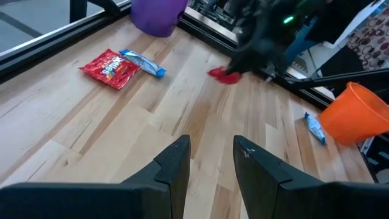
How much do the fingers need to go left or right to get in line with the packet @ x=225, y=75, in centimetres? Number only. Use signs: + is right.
+4.5

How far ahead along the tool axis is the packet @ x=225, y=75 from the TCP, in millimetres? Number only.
279

